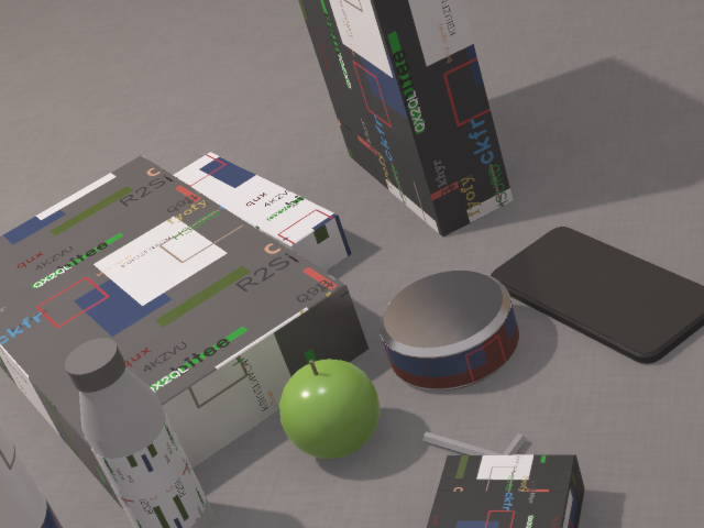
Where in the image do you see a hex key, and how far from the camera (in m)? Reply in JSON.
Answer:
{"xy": [470, 448], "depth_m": 0.745}

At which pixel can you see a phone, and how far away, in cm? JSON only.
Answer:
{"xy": [608, 294], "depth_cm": 82.0}

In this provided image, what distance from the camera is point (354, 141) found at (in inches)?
40.85

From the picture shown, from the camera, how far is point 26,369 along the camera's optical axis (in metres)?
0.85

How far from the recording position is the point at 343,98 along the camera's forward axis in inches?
39.68

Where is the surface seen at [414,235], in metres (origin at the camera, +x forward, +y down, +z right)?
(0.952, -0.021, 0.046)

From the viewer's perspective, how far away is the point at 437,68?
876 mm

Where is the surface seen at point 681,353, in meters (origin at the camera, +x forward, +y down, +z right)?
(0.769, 0.053, 0.196)

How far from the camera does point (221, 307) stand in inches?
33.23

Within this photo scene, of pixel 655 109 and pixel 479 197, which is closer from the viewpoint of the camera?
pixel 479 197

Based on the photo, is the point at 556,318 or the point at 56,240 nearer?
the point at 556,318

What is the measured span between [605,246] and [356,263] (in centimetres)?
18.5

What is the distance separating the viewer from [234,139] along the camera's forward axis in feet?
3.81

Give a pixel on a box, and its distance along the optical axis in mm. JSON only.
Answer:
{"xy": [158, 304], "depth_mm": 869}

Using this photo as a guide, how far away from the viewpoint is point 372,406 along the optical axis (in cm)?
75.8

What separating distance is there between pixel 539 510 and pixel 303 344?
0.22m

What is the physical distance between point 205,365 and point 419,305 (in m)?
0.14

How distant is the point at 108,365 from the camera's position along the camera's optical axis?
684 millimetres

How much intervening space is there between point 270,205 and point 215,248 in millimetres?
81

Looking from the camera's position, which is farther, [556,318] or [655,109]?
[655,109]
